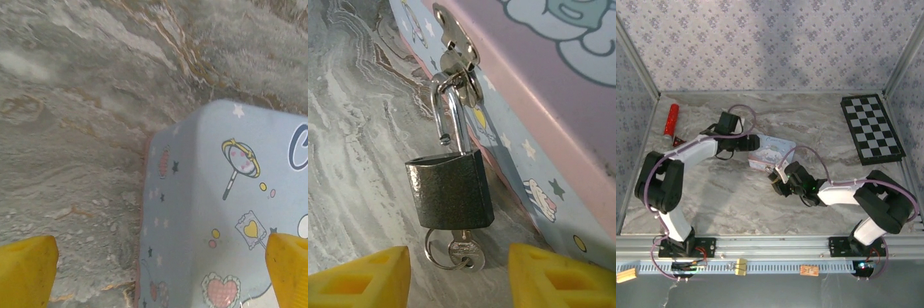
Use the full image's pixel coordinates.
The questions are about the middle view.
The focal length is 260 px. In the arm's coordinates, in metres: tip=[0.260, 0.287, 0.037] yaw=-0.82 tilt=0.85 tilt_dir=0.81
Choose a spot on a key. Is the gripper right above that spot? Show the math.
Key: pixel (466, 251)
Spot straight below the gripper: (462, 259)
Offset right in the image ≈ 0.002 m
Offset up in the image ≈ 0.004 m
Image right, in the arm's axes = (cos(yaw), sin(yaw)) = (cos(-0.82), sin(-0.82)) = (0.682, -0.731)
Image up, in the arm's axes = (-sin(yaw), cos(yaw)) = (0.731, 0.682)
Move = offset right × image right + offset up × image up = 0.002 × (0.682, -0.731) + 0.004 × (0.731, 0.682) = (0.004, 0.001) m
New position = tip + move = (0.260, 0.287) + (0.004, 0.001) = (0.264, 0.288) m
Length of the move = √(0.004² + 0.001²) = 0.004 m
Lined up (within 0.02 m)? 0.004 < 0.02, so yes
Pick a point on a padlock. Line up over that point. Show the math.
Padlock: pixel (449, 189)
Spot straight below the gripper: (462, 259)
Offset right in the image ≈ -0.002 m
Offset up in the image ≈ 0.023 m
Image right, in the arm's axes = (cos(yaw), sin(yaw)) = (cos(-0.82), sin(-0.82)) = (0.682, -0.731)
Image up, in the arm's axes = (-sin(yaw), cos(yaw)) = (0.731, 0.682)
Move = offset right × image right + offset up × image up = -0.002 × (0.682, -0.731) + 0.023 × (0.731, 0.682) = (0.015, 0.017) m
New position = tip + move = (0.260, 0.287) + (0.015, 0.017) = (0.275, 0.304) m
Length of the move = √(0.015² + 0.017²) = 0.023 m
Lined up before the move (within 0.02 m)? 0.023 ≥ 0.02, so no
